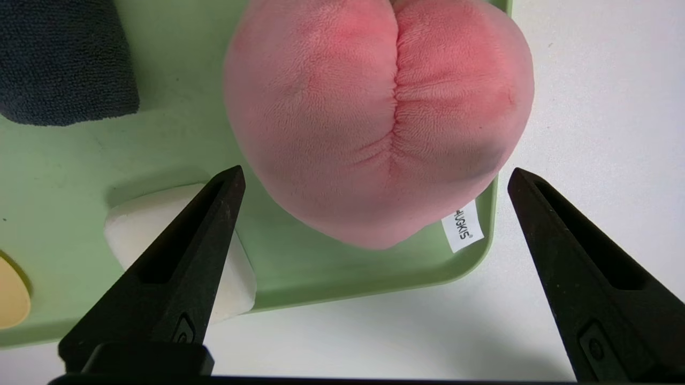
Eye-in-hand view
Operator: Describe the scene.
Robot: A pink, peach-shaped plush rests on a light green tray, between the two black fingers of a gripper. A folded dark cloth, a white block-like object and part of a pale yellow item are also on the tray. The tray sits on a white surface.
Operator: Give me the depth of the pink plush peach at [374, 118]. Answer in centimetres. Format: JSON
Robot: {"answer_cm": 11.4}
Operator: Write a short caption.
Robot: A gripper reaches over a pink plush toy on a green tray.
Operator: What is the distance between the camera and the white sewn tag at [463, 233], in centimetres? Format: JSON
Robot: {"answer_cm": 23.3}
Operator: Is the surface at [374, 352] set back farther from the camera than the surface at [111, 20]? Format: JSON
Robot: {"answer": true}
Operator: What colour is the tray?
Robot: The tray is light green.
